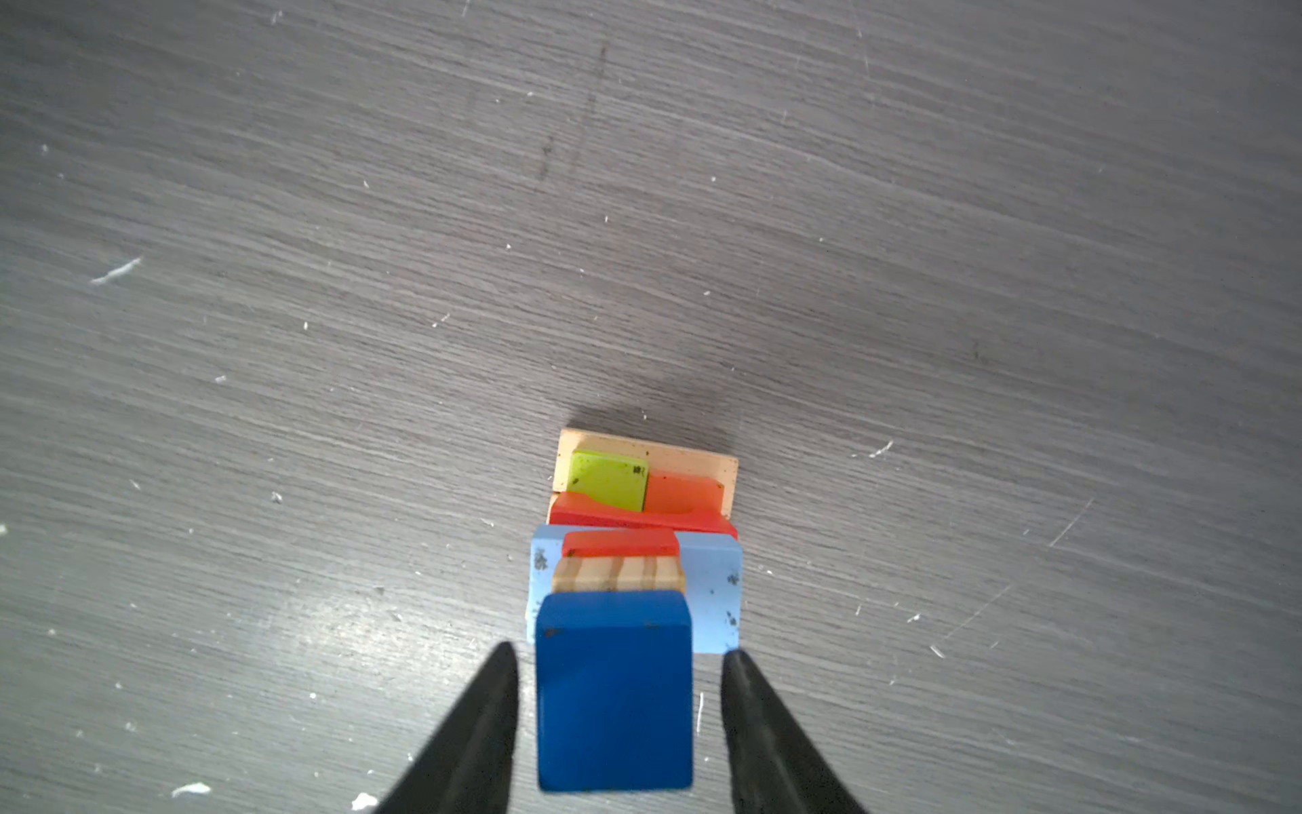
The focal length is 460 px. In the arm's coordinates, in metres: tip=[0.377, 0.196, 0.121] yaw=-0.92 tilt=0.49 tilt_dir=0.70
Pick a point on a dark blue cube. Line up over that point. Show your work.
Dark blue cube: pixel (612, 697)
Where the gripper would land: (623, 669)
Gap right in the picture ≈ -0.001 m
Gap up in the picture ≈ 0.002 m
Picture right, in the arm's axes = (cos(yaw), sin(yaw)) = (cos(-0.92), sin(-0.92)) = (0.606, -0.796)
Picture up, in the arm's axes = (-sin(yaw), cos(yaw)) = (0.796, 0.606)
Move = gap right × picture right + gap up × picture up = -0.001 × (0.606, -0.796) + 0.002 × (0.796, 0.606) = (0.001, 0.002) m
Target = tip + move = (0.377, 0.196) + (0.001, 0.002) = (0.378, 0.198) m
Distance to move = √(0.001² + 0.002²) = 0.002 m
Lined up to begin with (within 0.02 m)? 0.002 < 0.02, so yes
